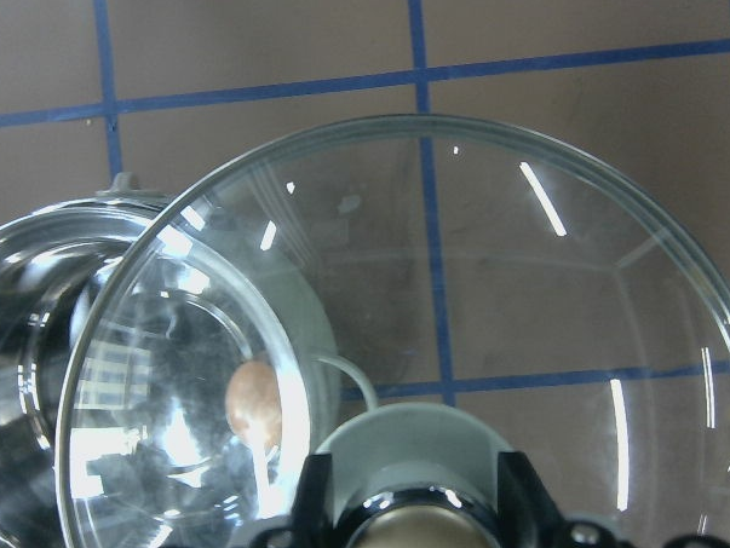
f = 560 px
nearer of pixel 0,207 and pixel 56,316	Pixel 56,316.
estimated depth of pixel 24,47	44.1 centimeters.
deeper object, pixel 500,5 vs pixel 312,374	Pixel 500,5.
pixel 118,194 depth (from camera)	33.7 centimeters.
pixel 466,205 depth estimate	40.5 centimeters.
